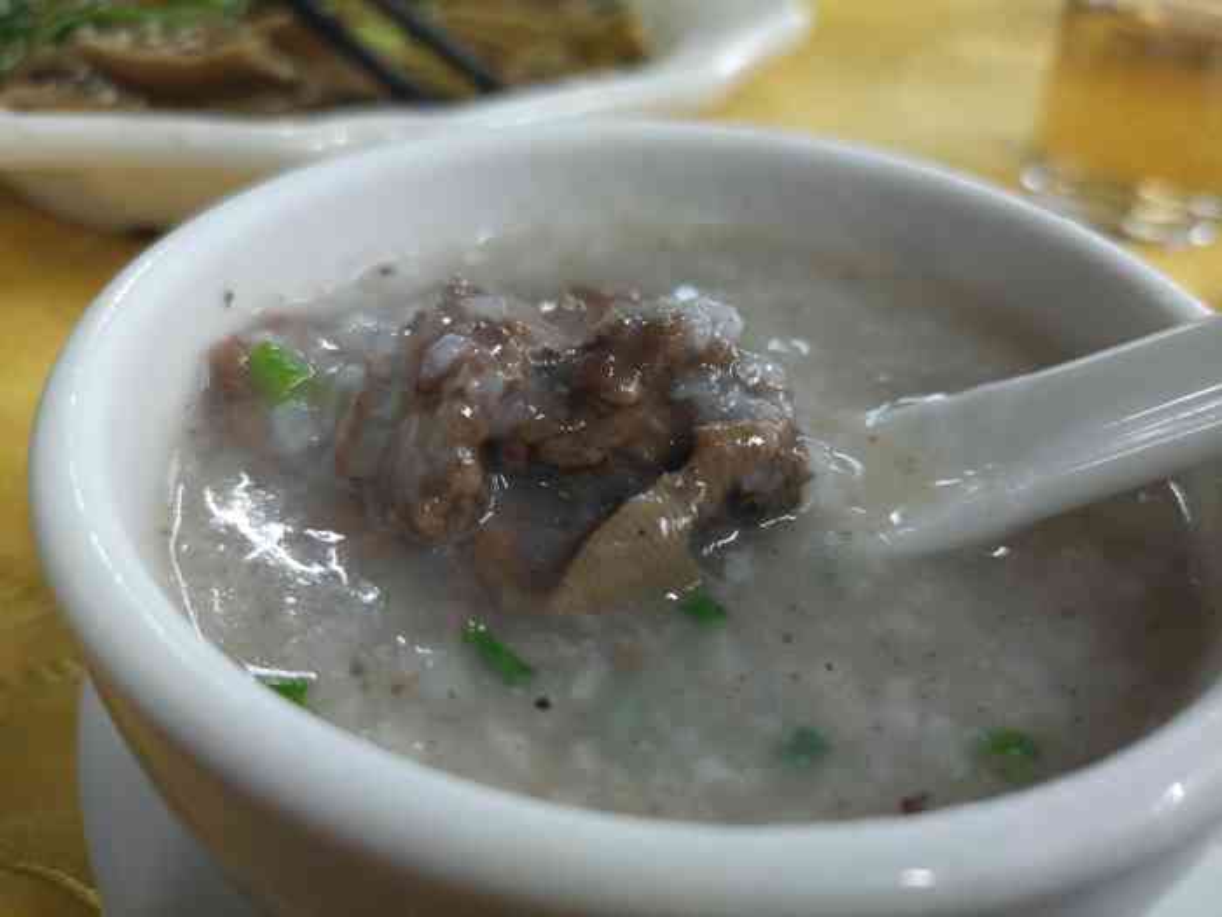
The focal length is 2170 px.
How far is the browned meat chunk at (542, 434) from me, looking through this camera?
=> about 19.1cm
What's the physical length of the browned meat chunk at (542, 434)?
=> about 5.2cm
